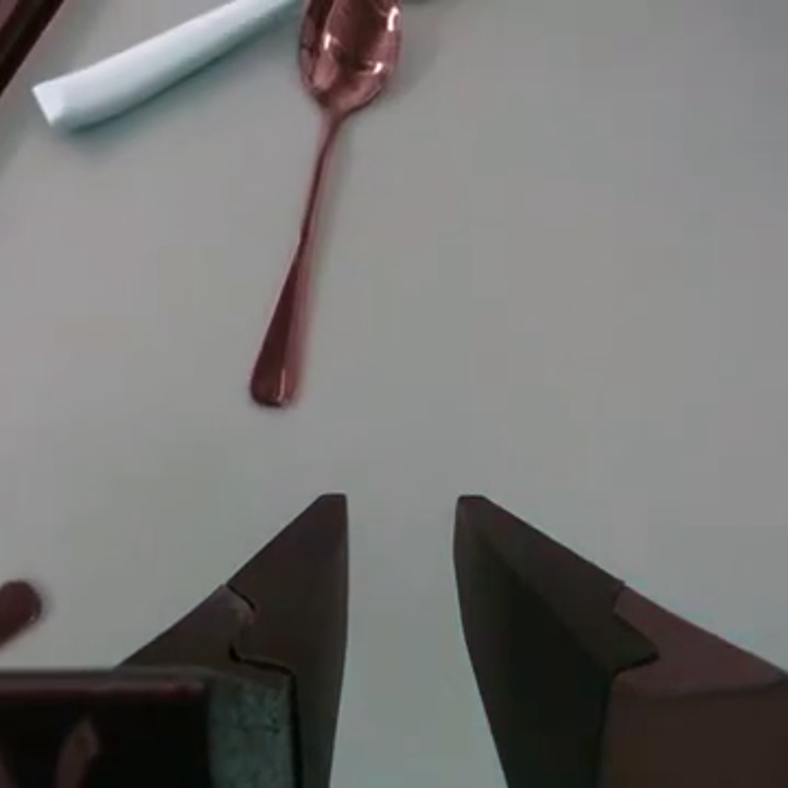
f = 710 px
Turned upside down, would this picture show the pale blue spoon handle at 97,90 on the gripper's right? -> yes
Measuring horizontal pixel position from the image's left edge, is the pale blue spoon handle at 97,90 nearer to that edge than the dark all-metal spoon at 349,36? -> yes
